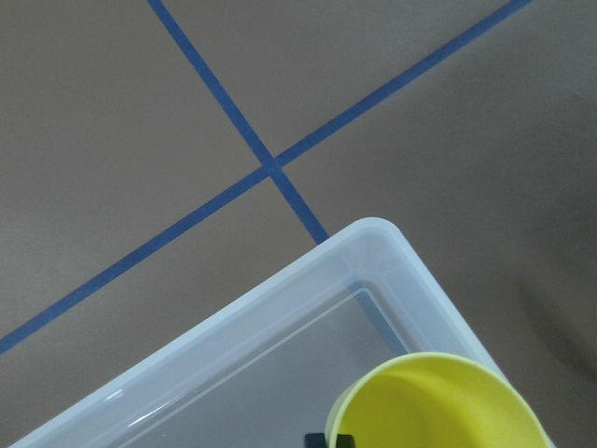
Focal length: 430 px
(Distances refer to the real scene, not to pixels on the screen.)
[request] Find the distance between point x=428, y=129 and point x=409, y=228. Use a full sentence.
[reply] The direct distance between point x=428, y=129 and point x=409, y=228 works out to 7.4 centimetres.
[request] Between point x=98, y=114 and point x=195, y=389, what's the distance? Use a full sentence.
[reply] A string stretched from point x=98, y=114 to point x=195, y=389 would measure 22.3 centimetres.
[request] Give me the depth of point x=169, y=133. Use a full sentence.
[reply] Seen from the camera, point x=169, y=133 lies at a depth of 33.0 centimetres.
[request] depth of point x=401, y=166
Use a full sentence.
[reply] The image puts point x=401, y=166 at a depth of 30.2 centimetres.
